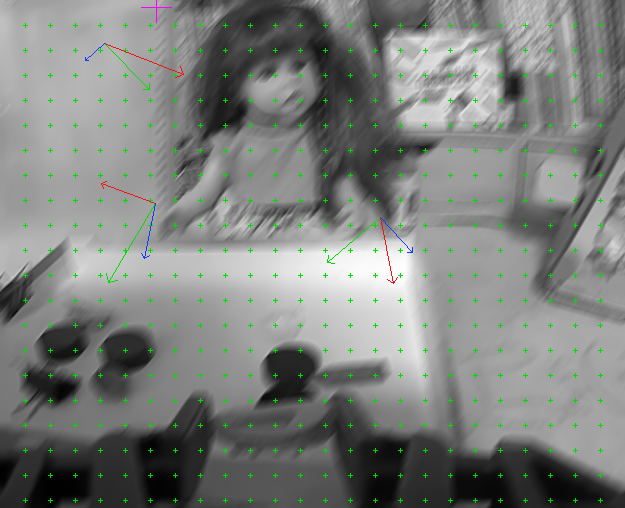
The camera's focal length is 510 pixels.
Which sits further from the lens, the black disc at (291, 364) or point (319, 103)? Point (319, 103).
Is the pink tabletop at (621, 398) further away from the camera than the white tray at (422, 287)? No.
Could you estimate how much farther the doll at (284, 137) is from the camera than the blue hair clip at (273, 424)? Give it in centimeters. About 29 cm.
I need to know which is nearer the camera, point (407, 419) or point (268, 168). Point (407, 419).
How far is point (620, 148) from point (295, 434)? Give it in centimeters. About 30 cm.
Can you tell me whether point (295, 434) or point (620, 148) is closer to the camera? Point (295, 434).
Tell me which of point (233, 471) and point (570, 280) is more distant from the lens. Point (570, 280).
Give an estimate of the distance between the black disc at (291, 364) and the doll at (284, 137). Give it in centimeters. About 22 cm.
